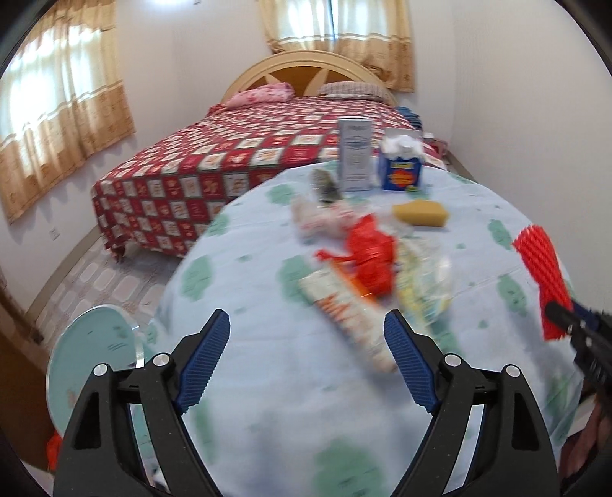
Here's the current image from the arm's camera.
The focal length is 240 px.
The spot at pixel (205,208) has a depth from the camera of 76.8 cm.
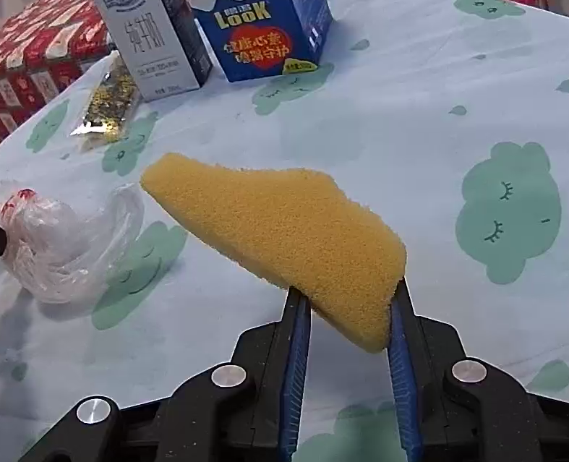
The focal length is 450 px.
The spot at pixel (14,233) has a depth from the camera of 22.1 cm.
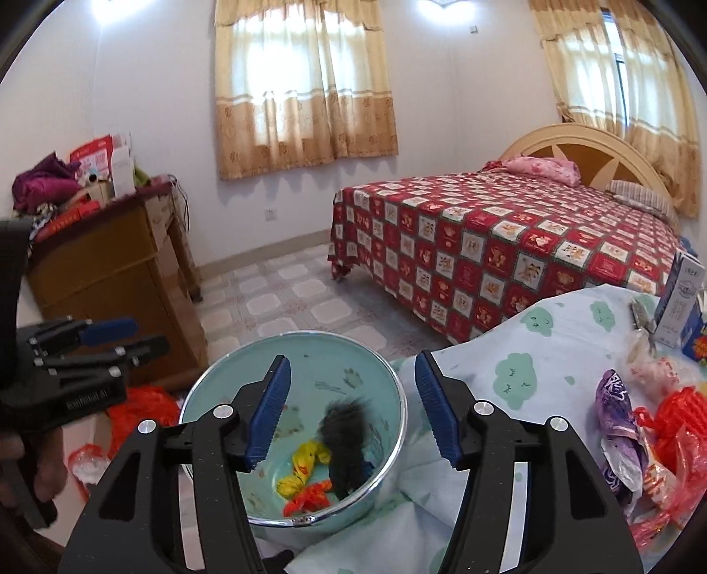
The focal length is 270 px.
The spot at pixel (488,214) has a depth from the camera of 69.9 cm.
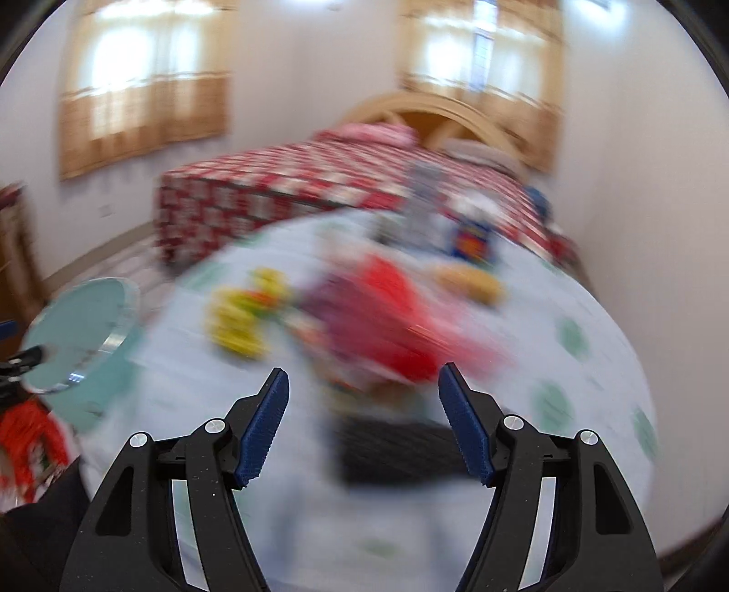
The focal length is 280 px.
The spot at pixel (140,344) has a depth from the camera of 20.2 cm.
